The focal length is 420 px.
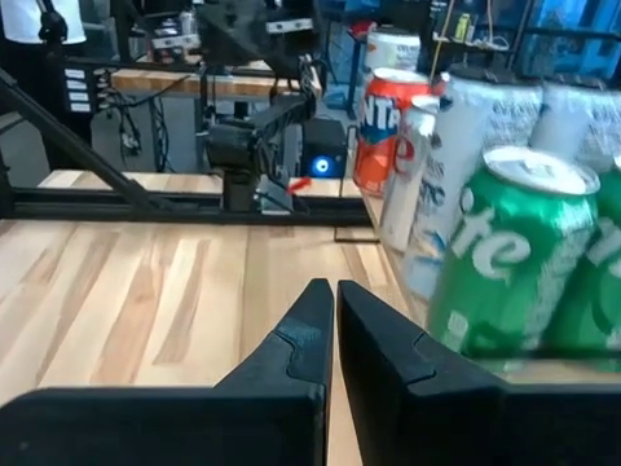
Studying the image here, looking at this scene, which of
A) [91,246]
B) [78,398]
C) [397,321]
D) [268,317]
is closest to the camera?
[78,398]

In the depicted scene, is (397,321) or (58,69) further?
(58,69)

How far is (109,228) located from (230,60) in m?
0.34

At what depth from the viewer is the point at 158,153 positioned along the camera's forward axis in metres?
1.71

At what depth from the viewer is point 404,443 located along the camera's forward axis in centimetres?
5.9

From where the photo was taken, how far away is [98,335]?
443mm

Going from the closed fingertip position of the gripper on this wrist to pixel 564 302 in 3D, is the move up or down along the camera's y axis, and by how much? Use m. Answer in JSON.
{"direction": "down", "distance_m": 0.023}

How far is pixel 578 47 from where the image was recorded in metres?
4.41

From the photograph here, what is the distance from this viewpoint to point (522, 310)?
0.22 m

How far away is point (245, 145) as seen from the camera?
23.17 inches

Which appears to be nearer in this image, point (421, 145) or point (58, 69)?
point (421, 145)

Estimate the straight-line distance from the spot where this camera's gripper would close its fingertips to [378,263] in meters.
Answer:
0.50

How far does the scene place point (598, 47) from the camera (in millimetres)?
4342

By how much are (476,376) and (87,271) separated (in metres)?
0.57

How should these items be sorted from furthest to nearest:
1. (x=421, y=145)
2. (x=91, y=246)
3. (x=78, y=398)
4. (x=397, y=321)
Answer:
(x=91, y=246)
(x=421, y=145)
(x=397, y=321)
(x=78, y=398)

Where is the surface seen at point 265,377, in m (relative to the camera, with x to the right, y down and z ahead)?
(-0.006, 0.021, 0.060)

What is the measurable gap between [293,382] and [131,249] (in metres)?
0.58

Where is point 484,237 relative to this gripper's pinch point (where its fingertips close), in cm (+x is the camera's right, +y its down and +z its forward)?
(7.8, -1.5, 9.9)

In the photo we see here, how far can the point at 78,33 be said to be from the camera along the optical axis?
5.466ft

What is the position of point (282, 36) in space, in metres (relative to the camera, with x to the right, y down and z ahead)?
(-0.031, -0.217, 0.459)

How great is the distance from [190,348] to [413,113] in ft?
1.05

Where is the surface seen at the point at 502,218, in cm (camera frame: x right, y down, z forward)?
(9.1, -0.7, 20.0)

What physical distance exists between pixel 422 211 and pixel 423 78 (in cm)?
18.9

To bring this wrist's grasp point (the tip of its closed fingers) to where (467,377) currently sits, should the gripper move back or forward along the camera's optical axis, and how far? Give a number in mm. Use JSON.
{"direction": "back", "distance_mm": 49}

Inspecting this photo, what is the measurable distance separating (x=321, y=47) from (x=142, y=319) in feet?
1.21

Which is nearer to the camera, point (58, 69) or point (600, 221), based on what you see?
point (600, 221)

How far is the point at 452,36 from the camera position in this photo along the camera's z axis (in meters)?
3.73
